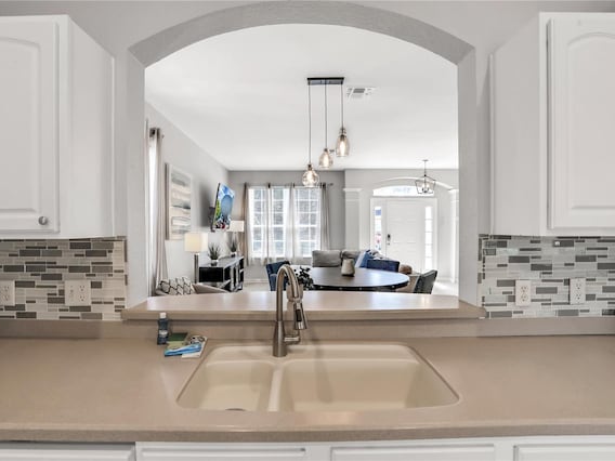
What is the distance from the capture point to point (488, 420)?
90 cm

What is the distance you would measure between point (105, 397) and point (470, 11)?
6.23 ft

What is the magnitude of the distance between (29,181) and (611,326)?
225 centimetres

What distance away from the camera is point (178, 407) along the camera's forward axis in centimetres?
93

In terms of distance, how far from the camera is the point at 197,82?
317cm

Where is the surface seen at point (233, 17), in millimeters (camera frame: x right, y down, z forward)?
(-317, -904, 1517)

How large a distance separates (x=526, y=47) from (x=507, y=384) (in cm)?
109

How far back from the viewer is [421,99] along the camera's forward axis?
3.70 metres

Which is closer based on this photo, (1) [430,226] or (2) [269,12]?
(2) [269,12]

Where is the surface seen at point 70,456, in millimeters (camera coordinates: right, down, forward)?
(-583, 556, 863)

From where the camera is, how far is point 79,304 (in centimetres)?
146

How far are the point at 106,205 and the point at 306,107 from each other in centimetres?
291

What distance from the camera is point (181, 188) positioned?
4602mm

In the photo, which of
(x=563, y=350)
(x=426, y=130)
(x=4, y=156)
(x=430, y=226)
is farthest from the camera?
(x=430, y=226)

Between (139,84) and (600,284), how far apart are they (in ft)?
6.97

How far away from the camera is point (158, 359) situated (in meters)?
1.25

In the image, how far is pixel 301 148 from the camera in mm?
5797

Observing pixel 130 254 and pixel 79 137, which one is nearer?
pixel 79 137

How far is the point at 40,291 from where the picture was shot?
145 centimetres

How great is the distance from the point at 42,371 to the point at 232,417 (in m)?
0.70

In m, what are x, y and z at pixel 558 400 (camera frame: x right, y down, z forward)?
(0.67, 0.46, 0.99)

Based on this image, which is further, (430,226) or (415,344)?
(430,226)

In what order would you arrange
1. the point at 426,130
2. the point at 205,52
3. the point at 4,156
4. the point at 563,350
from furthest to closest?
the point at 426,130, the point at 205,52, the point at 563,350, the point at 4,156
